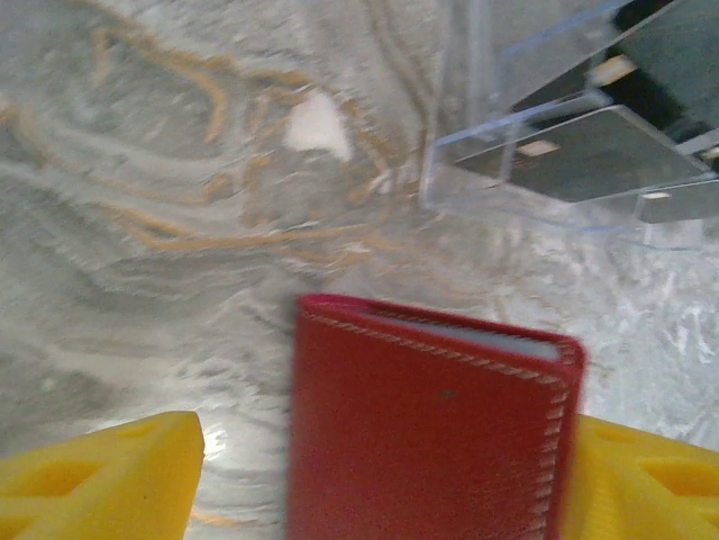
depth of the spot at pixel [3, 371]:
8.8 centimetres.
distance from camera to the spot at pixel [554, 479]:
8.4 centimetres.
depth reading for the spot at pixel [515, 478]:
8.8 centimetres.
the spot at pixel [94, 98] distance to camera:
9.0 centimetres.
